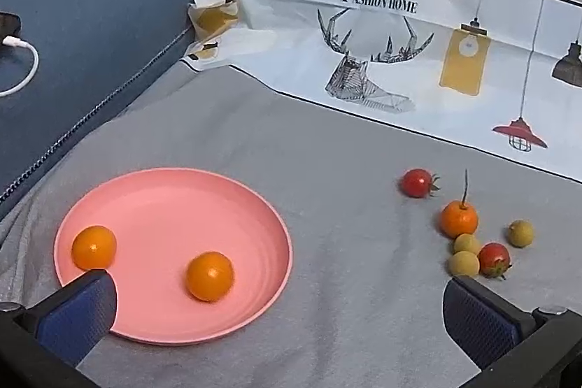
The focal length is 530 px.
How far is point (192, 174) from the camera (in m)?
0.50
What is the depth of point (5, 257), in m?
0.39
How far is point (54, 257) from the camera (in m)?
0.39
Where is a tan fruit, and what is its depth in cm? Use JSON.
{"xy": [462, 261], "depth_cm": 45.7}
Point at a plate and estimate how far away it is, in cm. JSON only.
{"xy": [166, 217], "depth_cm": 47.5}
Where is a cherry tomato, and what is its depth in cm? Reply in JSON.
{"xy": [419, 182], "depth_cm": 54.7}
